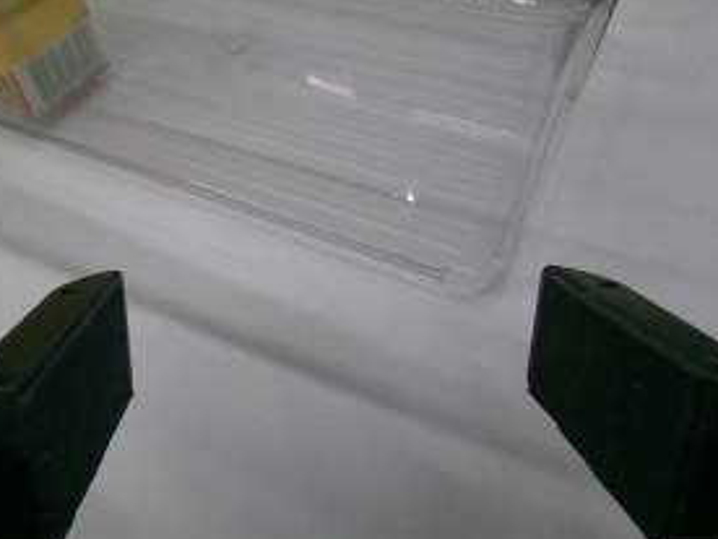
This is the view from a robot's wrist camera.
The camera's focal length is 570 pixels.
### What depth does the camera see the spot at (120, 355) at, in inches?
3.4

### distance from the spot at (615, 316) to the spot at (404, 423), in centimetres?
6.7

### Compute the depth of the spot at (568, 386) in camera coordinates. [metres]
0.094

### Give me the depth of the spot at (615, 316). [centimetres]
8.4

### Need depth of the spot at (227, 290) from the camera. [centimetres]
16.0

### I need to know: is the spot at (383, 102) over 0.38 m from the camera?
no

